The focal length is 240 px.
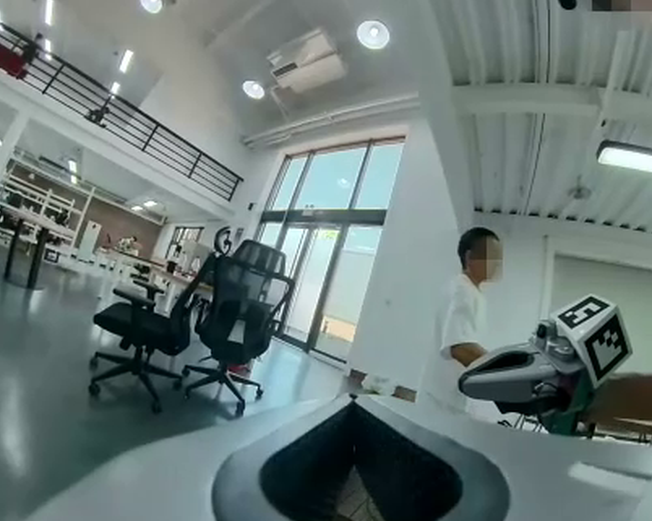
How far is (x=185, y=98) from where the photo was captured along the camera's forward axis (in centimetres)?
502.7

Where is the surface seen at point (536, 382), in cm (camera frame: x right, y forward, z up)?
(21.6, 18.3, -12.5)

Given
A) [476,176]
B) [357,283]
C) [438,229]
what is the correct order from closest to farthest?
[476,176]
[438,229]
[357,283]

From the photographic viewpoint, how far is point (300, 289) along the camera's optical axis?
4.73 metres

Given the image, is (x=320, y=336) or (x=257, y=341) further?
(x=320, y=336)

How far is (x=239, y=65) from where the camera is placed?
4.86 m

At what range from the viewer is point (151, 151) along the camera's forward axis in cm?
479.8

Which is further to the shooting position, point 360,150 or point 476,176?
point 360,150

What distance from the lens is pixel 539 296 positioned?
7.395 ft

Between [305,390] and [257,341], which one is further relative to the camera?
[305,390]

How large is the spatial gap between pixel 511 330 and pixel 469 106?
7.992 ft

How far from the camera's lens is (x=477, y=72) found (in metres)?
1.26

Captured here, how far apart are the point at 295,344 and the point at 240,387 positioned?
2449mm

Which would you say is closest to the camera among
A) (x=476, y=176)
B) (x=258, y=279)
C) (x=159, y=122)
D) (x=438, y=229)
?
(x=258, y=279)

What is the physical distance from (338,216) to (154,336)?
3.88 m

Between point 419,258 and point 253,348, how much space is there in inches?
100.38

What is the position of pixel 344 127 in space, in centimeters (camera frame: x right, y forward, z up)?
(36.2, 505.7, 292.0)

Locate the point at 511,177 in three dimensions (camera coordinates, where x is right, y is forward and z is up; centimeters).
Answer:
(186.8, 205.3, 88.8)

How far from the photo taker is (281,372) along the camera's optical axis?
2.68 metres

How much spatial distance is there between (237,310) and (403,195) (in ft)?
10.33

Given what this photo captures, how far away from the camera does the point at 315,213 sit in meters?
5.09

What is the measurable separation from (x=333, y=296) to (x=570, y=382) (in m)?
4.13

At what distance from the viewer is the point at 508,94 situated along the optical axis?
1.21 m
